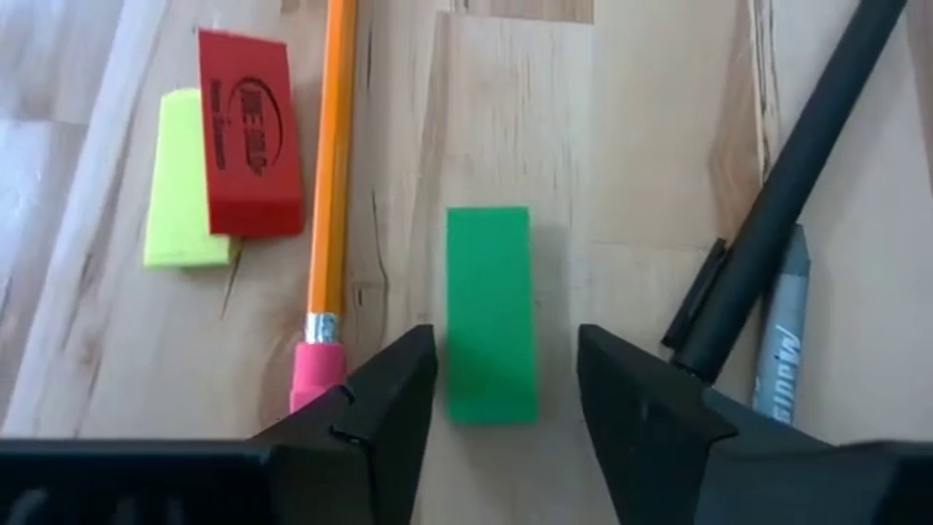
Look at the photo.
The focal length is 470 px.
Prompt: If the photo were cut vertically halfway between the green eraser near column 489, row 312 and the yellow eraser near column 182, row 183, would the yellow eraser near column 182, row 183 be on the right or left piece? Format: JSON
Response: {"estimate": "left"}

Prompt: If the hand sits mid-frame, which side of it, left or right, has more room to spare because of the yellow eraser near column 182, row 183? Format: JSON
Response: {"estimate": "right"}

